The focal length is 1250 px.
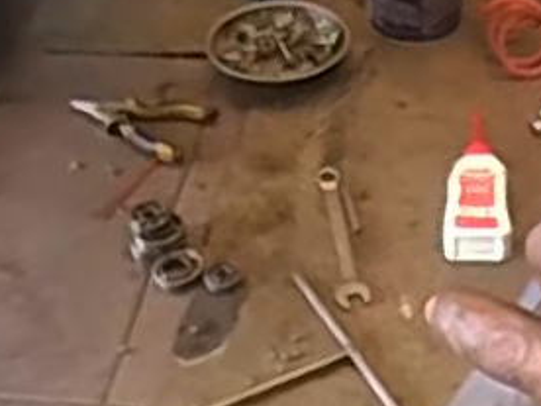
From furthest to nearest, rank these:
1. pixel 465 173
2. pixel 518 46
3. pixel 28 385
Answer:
pixel 518 46 > pixel 465 173 > pixel 28 385

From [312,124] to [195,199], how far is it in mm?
170

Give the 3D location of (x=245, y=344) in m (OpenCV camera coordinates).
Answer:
(-0.020, 0.119, 1.063)

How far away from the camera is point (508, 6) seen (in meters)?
1.375

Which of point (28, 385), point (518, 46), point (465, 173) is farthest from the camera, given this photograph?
point (518, 46)

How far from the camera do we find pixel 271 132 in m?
1.310

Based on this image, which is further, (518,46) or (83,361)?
(518,46)

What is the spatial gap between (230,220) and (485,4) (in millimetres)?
448

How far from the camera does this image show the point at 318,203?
121.3 centimetres

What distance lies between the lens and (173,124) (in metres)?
1.319

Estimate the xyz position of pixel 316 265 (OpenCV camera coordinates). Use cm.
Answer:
(4.2, 5.7, 113.6)

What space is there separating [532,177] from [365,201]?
0.534 ft

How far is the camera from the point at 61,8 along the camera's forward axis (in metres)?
1.529

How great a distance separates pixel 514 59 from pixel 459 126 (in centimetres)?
14.7

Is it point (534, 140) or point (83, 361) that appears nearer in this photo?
point (83, 361)

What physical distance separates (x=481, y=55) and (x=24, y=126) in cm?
51.1

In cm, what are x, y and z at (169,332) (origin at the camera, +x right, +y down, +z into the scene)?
(-8.6, 11.1, 108.3)

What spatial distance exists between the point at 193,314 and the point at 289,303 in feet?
0.275

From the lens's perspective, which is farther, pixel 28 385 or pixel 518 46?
pixel 518 46

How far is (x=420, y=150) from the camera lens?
126.3 cm

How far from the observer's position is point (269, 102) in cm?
134.9

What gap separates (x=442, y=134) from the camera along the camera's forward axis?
1.276 metres

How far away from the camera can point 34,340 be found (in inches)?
42.85
